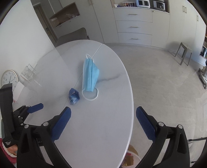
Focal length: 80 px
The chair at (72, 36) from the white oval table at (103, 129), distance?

about 82.2cm

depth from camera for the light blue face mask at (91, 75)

about 26.6cm

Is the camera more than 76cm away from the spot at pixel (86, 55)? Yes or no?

no

